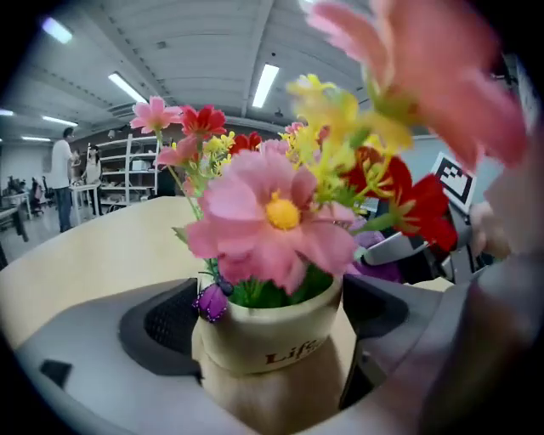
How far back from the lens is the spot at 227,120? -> Its depth is about 3018 millimetres.
